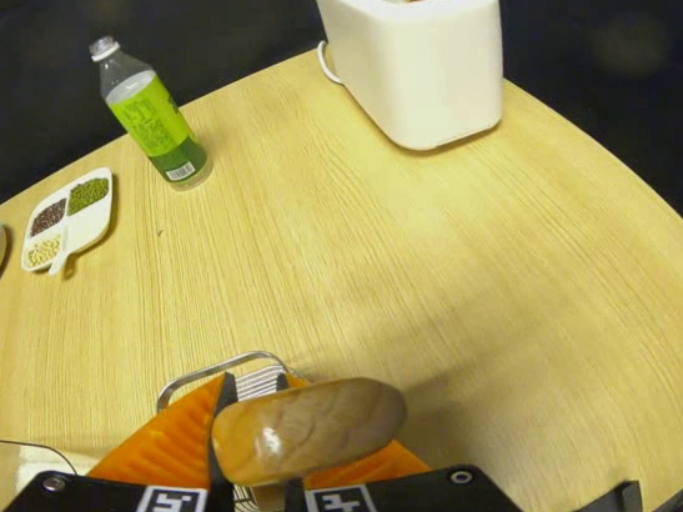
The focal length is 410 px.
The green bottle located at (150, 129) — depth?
Its depth is about 33.9 cm.
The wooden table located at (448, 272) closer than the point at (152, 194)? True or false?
true
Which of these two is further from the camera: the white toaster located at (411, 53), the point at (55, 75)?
That would be the point at (55, 75).
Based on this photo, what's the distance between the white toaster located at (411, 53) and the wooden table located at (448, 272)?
Straight line: 18.4 cm.
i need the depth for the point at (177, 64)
Approximately 51.0 cm.
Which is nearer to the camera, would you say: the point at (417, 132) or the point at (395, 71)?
The point at (395, 71) is closer to the camera.
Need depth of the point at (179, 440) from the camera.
Roughly 9.8 cm from the viewpoint.
